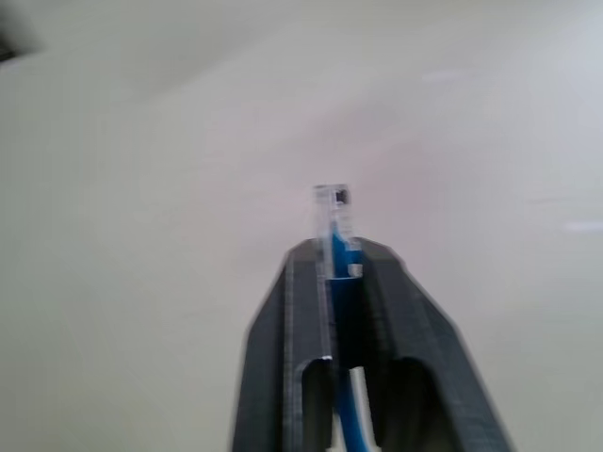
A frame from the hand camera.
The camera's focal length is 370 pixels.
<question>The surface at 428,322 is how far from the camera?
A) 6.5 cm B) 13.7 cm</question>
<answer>A) 6.5 cm</answer>
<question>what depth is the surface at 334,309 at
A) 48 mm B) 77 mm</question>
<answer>B) 77 mm</answer>
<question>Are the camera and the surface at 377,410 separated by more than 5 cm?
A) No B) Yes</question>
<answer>B) Yes</answer>
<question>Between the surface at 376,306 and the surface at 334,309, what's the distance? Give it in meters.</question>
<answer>0.012 m</answer>
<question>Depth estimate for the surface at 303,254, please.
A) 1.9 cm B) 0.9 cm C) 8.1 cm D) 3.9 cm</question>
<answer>C) 8.1 cm</answer>
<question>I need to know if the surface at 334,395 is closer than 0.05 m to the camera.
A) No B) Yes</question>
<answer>A) No</answer>
